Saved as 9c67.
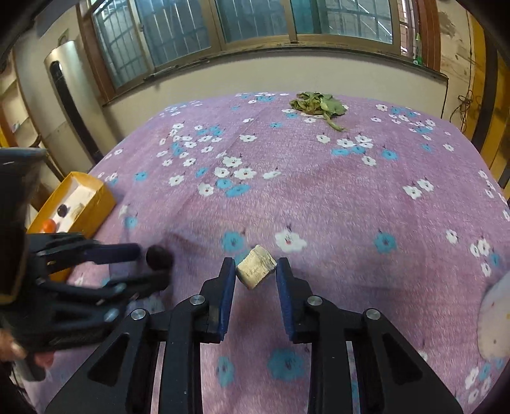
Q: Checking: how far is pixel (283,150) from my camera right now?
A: 25.4 cm
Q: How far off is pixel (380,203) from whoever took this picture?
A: 17.0 cm
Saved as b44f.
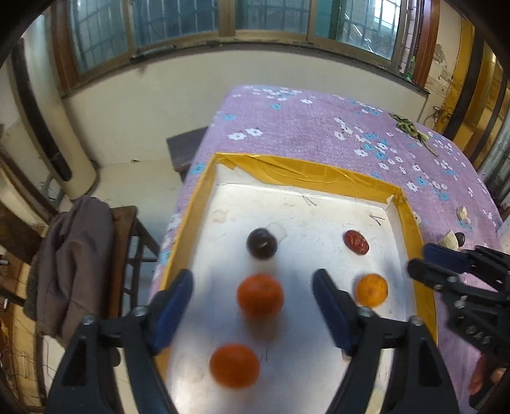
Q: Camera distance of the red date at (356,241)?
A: 17.2 cm
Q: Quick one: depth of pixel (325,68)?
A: 80.7 cm
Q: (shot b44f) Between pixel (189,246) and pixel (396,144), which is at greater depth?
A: pixel (396,144)
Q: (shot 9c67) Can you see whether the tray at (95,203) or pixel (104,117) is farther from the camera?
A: pixel (104,117)
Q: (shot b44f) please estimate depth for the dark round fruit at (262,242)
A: 16.0 cm
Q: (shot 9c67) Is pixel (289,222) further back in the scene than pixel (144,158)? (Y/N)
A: N
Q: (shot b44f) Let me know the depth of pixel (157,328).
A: 6.2 cm
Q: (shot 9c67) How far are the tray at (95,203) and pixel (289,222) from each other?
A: 26.3 cm
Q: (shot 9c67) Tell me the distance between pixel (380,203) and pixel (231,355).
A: 19.2 cm
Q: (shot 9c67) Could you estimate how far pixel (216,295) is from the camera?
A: 8.1 cm
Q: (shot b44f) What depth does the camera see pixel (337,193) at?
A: 21.2 cm
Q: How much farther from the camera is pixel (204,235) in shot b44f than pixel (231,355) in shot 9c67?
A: 7.1 cm
